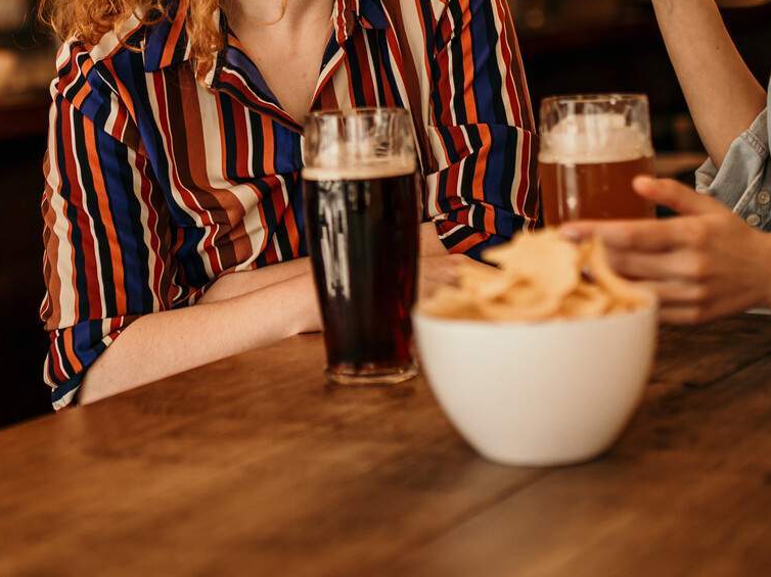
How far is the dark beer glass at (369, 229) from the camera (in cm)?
124.5
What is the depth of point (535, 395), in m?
1.006
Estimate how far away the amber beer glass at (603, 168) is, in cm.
130.6
